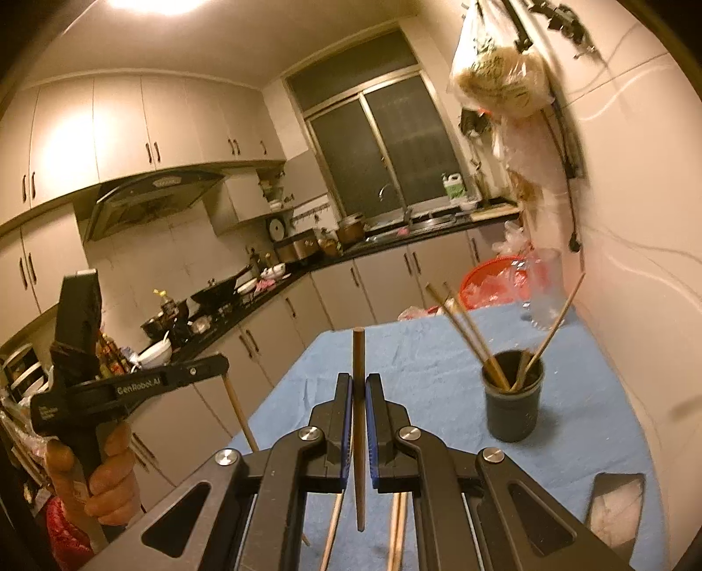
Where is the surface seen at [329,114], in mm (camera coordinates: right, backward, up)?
(-220, -1864, 1677)

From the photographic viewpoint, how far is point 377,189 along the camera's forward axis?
2.07 meters

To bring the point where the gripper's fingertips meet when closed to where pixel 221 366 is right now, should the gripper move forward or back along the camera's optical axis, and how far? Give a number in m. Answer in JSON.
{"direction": "forward", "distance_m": 0.083}

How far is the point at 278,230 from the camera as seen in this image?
2229 millimetres

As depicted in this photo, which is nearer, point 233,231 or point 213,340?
point 213,340

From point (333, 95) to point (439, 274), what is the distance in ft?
5.82

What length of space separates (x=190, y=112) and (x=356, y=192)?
149.5cm

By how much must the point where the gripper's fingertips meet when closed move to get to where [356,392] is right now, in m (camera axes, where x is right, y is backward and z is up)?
(0.000, 0.010, 0.000)

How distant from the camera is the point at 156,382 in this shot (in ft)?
0.43

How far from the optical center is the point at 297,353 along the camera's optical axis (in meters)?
1.63

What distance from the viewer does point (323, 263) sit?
1.81m

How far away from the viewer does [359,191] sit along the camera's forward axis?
2123 mm

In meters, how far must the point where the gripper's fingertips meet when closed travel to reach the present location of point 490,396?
0.22

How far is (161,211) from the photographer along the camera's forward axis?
50.23 inches

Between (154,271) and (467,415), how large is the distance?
1741mm

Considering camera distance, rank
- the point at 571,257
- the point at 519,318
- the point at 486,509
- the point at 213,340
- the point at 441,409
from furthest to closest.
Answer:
the point at 213,340 > the point at 571,257 > the point at 519,318 > the point at 441,409 > the point at 486,509

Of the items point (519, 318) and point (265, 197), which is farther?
point (265, 197)

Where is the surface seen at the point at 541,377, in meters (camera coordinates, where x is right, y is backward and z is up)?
(0.209, -0.243, -0.075)

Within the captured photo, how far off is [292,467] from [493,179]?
2.02 meters

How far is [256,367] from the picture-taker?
4.343 feet

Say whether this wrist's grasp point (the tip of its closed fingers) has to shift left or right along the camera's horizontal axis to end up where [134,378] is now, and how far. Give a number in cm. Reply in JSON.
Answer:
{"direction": "left", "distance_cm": 13.4}

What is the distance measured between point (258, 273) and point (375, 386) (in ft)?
6.65

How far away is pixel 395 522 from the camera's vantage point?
0.24 metres

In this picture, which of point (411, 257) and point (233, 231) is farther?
point (233, 231)

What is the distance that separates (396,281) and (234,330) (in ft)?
3.28

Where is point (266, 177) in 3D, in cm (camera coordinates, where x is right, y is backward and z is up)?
(-77.9, -207.4, 116.6)

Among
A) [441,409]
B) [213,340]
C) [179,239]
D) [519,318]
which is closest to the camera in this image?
[441,409]
